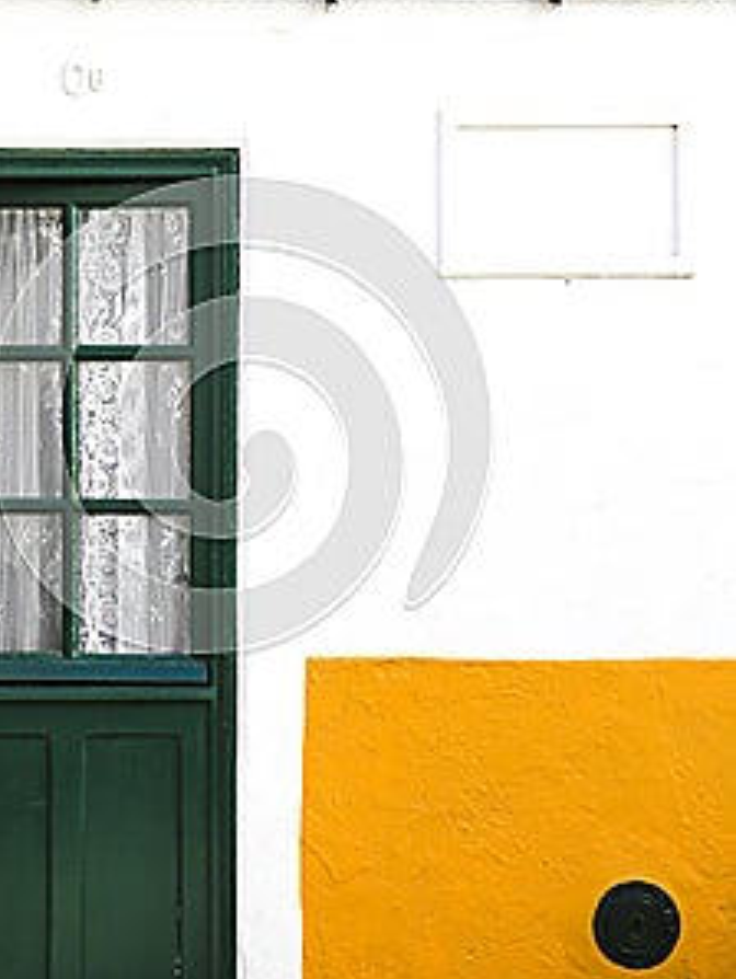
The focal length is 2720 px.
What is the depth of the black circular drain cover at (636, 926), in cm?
662.1
